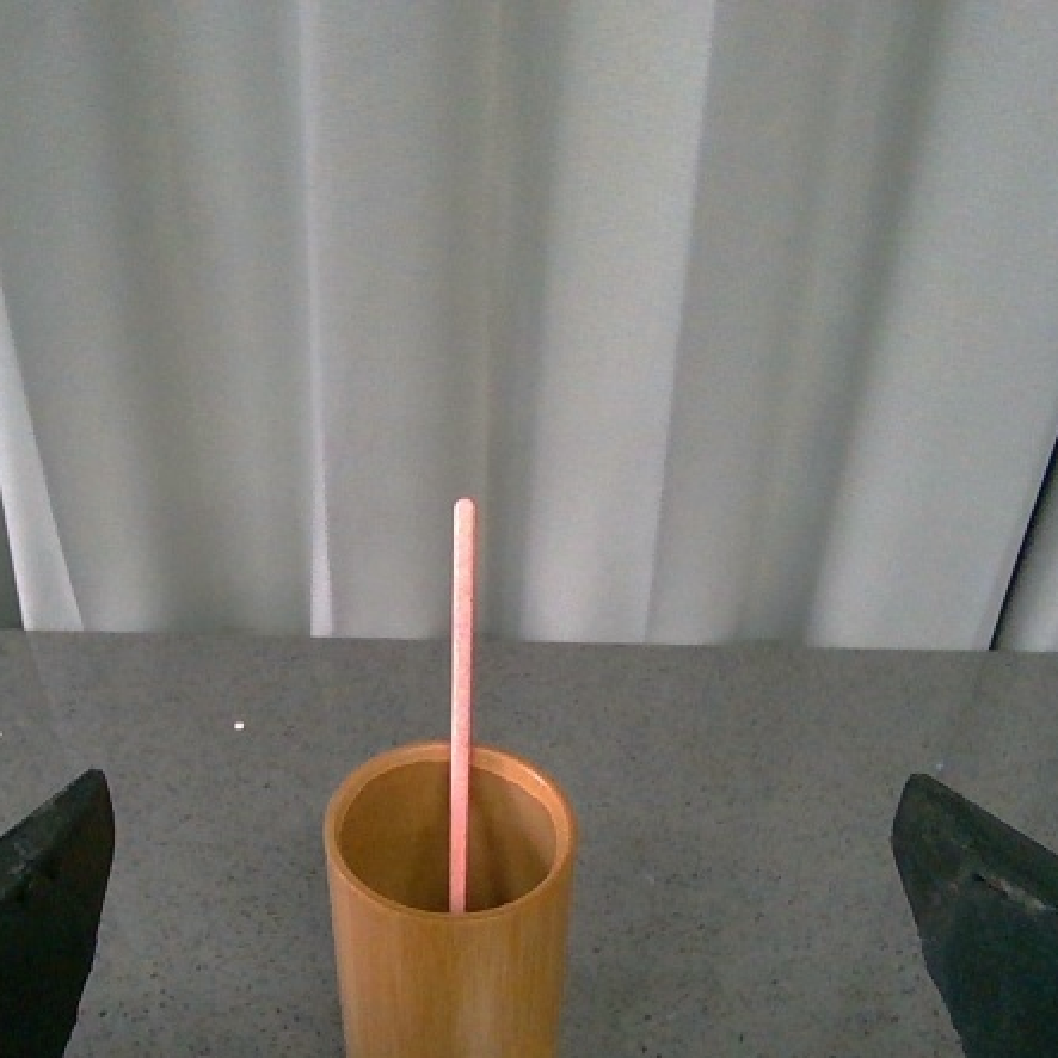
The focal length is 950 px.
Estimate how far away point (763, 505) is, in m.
0.608
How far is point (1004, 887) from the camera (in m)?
0.082
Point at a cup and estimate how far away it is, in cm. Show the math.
Position in the image: (450, 997)
Opposite edges: (335, 944), (564, 944)
Size in the image = 564 - 335 = 229 px
Actual size ≈ 7.5 cm
Distance from the camera = focal length × actual size / size in the image = 950 × 7.5 / 229 = 31.1 cm
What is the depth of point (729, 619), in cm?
64.6
